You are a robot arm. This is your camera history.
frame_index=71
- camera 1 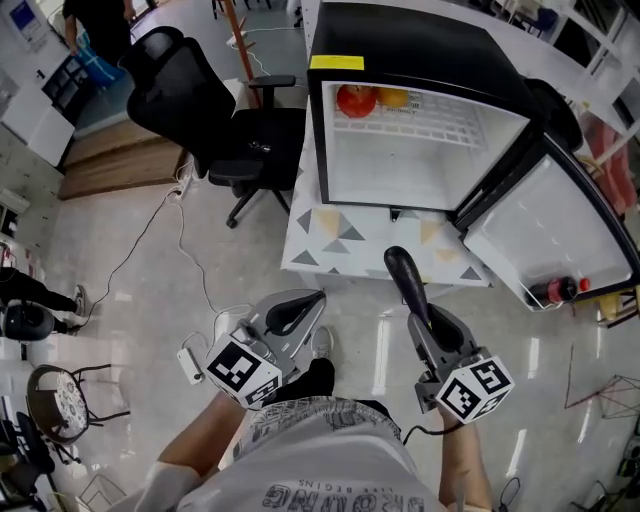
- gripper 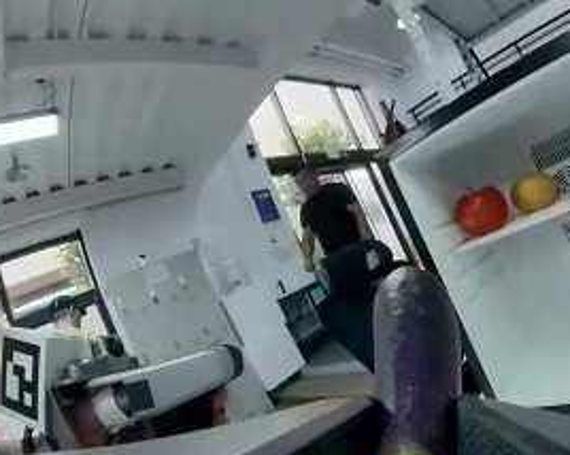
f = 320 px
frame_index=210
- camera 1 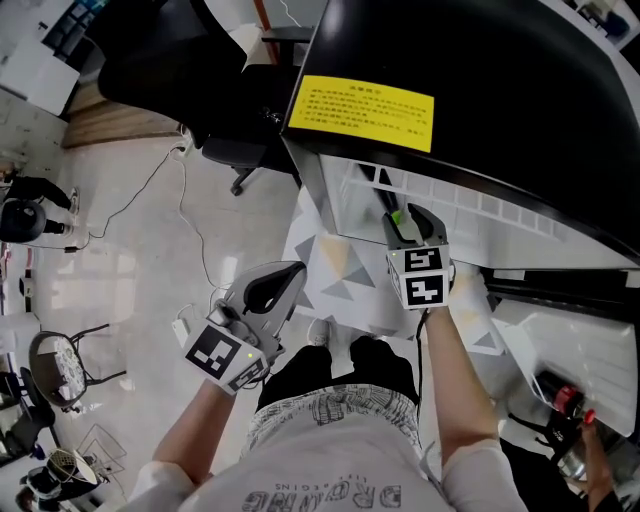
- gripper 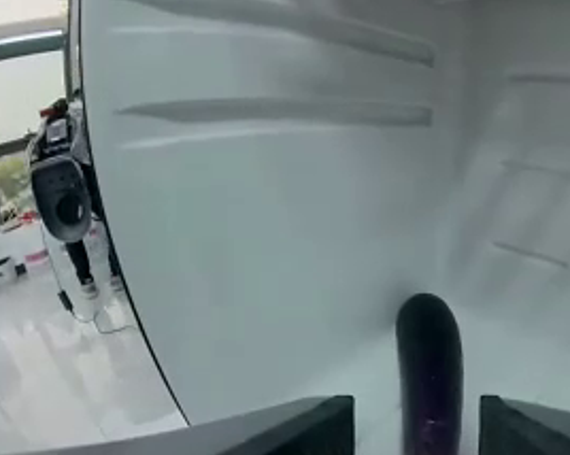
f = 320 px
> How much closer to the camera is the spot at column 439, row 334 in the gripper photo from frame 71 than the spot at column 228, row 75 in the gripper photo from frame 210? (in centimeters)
3
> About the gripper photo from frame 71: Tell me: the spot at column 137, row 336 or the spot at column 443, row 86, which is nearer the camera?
spot at column 443, row 86
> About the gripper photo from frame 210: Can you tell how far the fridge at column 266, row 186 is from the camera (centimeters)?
15
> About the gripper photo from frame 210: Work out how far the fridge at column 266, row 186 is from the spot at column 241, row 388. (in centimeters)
11
